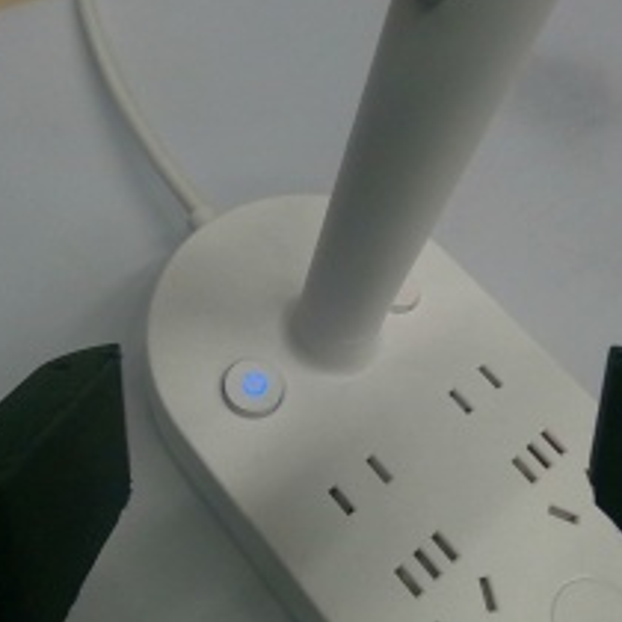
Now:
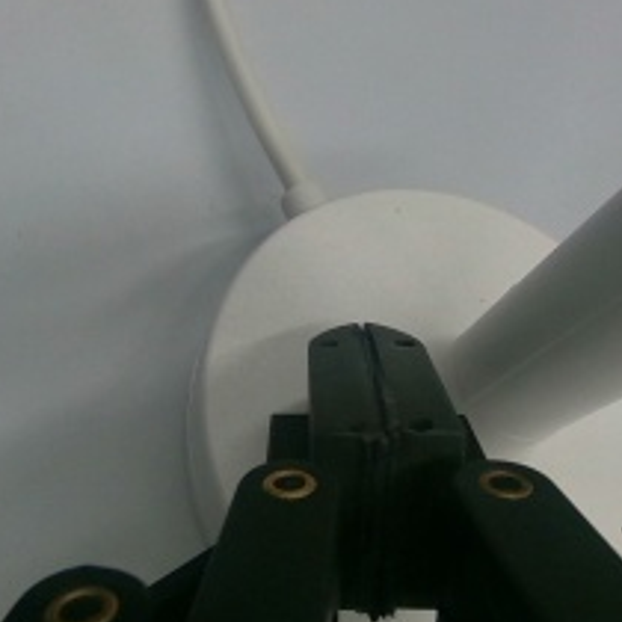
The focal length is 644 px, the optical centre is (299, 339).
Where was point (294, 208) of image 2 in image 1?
[195, 227]
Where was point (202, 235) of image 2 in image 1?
[139, 260]
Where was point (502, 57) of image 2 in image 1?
[350, 71]
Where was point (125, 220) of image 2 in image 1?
[82, 261]
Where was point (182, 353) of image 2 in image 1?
[140, 345]
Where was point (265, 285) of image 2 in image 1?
[179, 285]
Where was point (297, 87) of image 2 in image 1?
[191, 133]
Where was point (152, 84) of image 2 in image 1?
[81, 157]
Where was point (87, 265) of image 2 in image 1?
[61, 298]
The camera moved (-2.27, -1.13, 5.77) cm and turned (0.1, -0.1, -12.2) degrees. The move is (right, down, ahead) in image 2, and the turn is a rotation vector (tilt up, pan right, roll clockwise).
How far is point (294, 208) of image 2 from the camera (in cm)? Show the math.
Same point in image 1: (195, 227)
Lens distortion: small
Without the rotation = (195, 227) rotated by (-0.1, 0.1, 12.2) degrees = (222, 209)
Parallax in x = 222 - 294 = -72 px
Pixels from centre = 222 - 299 = -77 px
Depth = (focal length · move right - pixels from centre · move ahead) / parallax = (644 · (-2.27) - (-77) · 5.77) / (-72) = (-1461.88 - (-444.29)) / (-72) = -1017.59 / (-72) = 14.1 cm
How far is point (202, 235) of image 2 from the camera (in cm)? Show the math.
Same point in image 1: (139, 260)
Lens distortion: small
Without the rotation = (139, 260) rotated by (-0.1, 0.1, 12.2) degrees = (160, 229)
Parallax in x = 160 - 202 = -42 px
Pixels from centre = 160 - 299 = -139 px
Depth = (focal length · move right - pixels from centre · move ahead) / parallax = (644 · (-2.27) - (-139) · 5.77) / (-42) = (-1461.88 - (-802.03)) / (-42) = -659.85 / (-42) = 15.7 cm
